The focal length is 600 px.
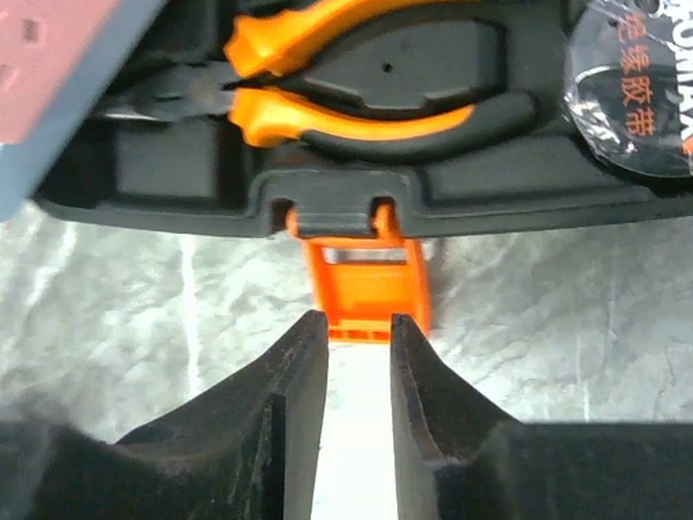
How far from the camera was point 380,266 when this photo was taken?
0.193m

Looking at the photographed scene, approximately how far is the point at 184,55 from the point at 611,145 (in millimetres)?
133

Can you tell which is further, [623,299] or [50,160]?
[50,160]

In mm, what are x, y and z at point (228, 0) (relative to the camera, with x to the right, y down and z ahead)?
(-38, -84, 194)

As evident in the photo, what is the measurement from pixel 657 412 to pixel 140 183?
0.577ft

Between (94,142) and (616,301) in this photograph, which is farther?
(94,142)

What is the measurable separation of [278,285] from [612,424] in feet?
0.611

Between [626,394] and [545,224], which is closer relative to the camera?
[545,224]

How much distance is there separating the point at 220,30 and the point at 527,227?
0.380 feet

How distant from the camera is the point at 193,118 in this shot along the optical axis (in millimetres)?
194

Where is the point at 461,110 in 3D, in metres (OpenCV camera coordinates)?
(0.031, -0.040, 0.159)

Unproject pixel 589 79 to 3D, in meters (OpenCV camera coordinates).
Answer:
(0.061, -0.045, 0.145)

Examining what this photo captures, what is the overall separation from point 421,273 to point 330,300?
0.112ft

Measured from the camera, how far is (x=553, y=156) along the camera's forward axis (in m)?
0.150

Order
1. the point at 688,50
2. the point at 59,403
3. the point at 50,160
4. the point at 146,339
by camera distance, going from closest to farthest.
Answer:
the point at 688,50, the point at 50,160, the point at 146,339, the point at 59,403

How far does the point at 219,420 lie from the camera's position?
8.1cm

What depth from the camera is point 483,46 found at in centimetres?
16.4

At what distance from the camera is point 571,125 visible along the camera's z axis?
0.154 meters

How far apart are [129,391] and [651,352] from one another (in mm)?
193

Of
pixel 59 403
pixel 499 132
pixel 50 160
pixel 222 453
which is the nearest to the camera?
pixel 222 453

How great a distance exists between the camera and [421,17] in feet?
0.556

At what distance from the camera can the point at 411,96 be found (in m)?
0.170

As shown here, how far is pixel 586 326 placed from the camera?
17.5 centimetres
